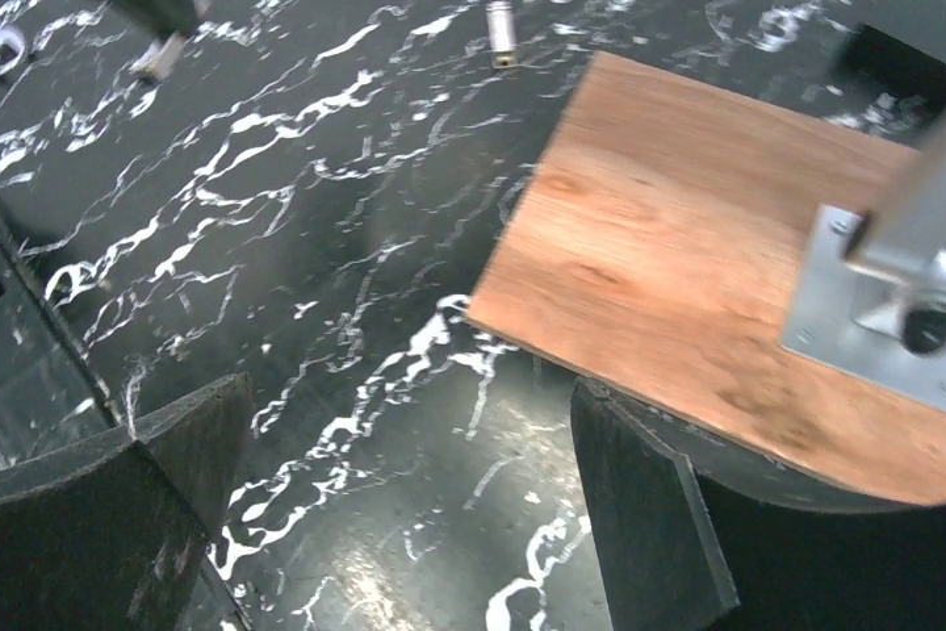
The forward offset of the board at pixel (639, 279) from the gripper's fingertips along the gripper's pointing direction is 15.6 cm.
Relative to the jaws, the side-to-side position of the board at pixel (639, 279) is 13.2 cm right.
The axial distance from the jaws to the small metal stand at pixel (887, 318) is 10.5 cm.
The left/right displacement of the small metal stand at pixel (887, 318) relative to the tool tip is 24.6 cm right.
